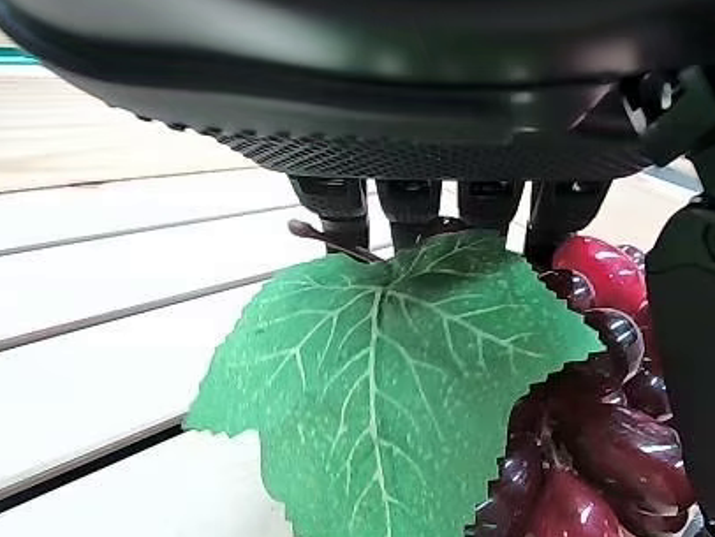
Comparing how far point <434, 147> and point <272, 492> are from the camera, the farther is point <272, 492>.
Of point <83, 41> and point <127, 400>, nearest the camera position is point <83, 41>.
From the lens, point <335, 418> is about 4 inches away.
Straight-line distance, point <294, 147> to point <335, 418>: 2 inches.
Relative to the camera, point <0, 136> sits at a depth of 13 inches.
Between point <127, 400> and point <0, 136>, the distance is 8 inches.
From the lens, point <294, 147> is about 3 inches away.
